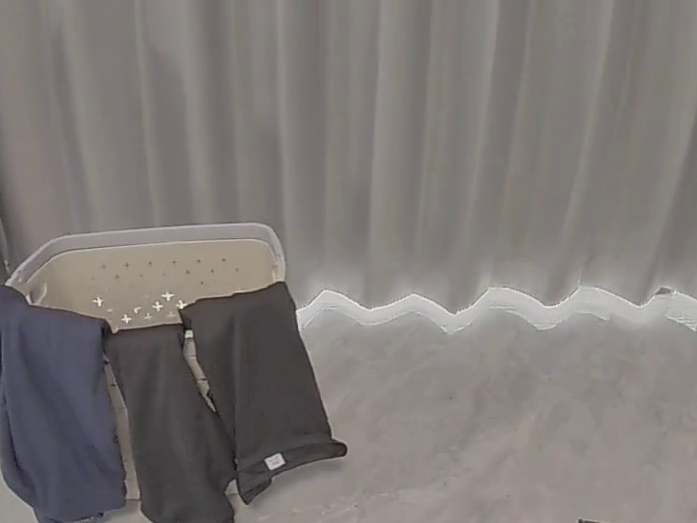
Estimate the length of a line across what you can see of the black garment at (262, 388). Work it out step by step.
True span ≈ 12.5 cm
Edges: (214, 404), (312, 373)
Apparent span = sqrt((312 - 214)^2 + (404 - 373)^2) = 103 px
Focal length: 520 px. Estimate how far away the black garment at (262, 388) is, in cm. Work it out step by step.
Depth = focal length * true span / apparent span = 520 * 12.5 / 103 = 63.1 cm
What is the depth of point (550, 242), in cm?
113.9
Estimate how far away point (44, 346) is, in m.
0.55
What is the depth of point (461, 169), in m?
1.05
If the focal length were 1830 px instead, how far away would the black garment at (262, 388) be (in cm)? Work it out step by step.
Depth = focal length * true span / apparent span = 1830 * 12.5 / 103 = 222.1 cm
